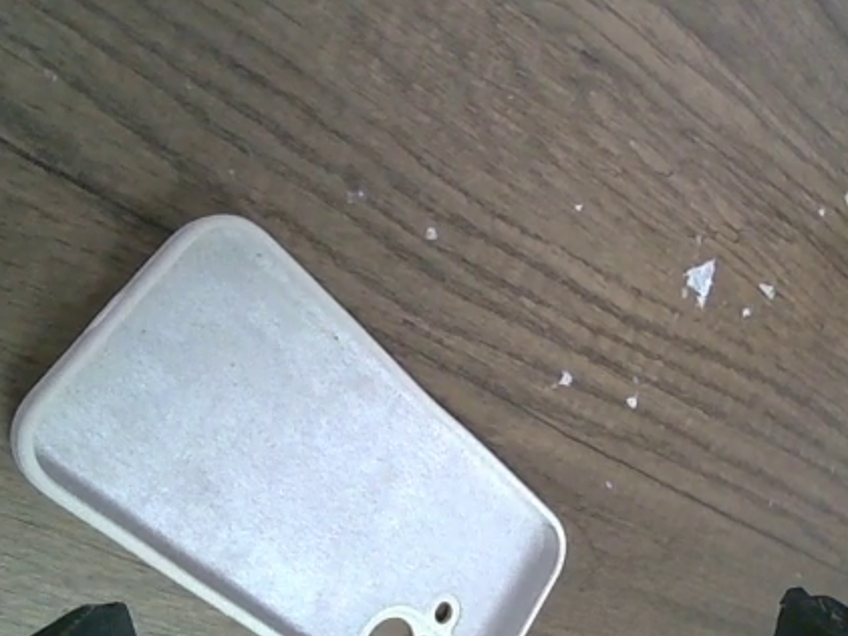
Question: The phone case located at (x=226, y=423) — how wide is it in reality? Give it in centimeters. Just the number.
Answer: 7.7

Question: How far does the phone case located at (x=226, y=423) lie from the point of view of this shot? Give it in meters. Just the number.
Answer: 0.196

